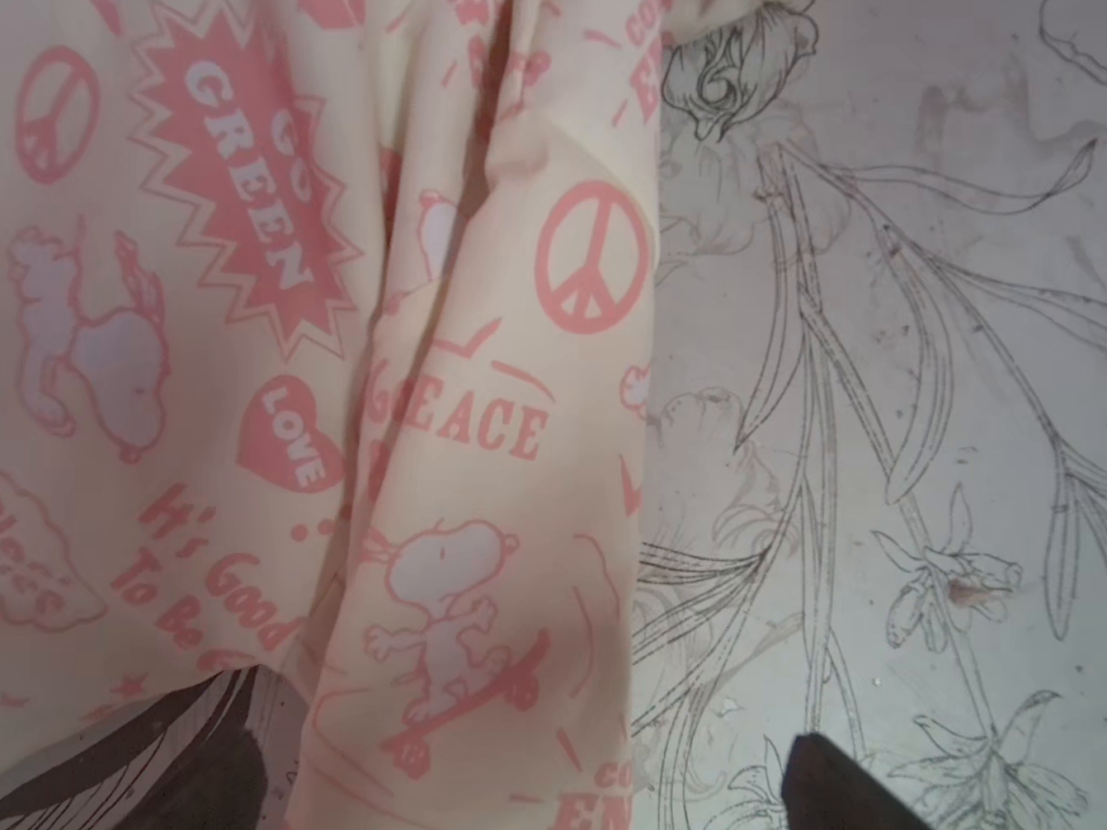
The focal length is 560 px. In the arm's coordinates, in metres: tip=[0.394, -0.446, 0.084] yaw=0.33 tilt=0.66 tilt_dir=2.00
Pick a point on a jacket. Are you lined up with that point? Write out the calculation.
Jacket: at (187, 308)
Spot straight below the gripper: (540, 701)
Gap right in the picture ≈ -0.089 m
Gap up in the picture ≈ 0.092 m
Picture right, in the arm's axes = (cos(yaw), sin(yaw)) = (cos(0.33), sin(0.33)) = (0.946, 0.324)
Picture up, in the arm's axes = (-sin(yaw), cos(yaw)) = (-0.324, 0.946)
Move = gap right × picture right + gap up × picture up = -0.089 × (0.946, 0.324) + 0.092 × (-0.324, 0.946) = (-0.114, 0.058) m
Goal = tip + move = (0.394, -0.446) + (-0.114, 0.058) = (0.280, -0.388) m
Length of the move = √((-0.114)² + 0.058²) = 0.128 m
Lined up (within 0.02 m)? 0.128 ≥ 0.02, so no
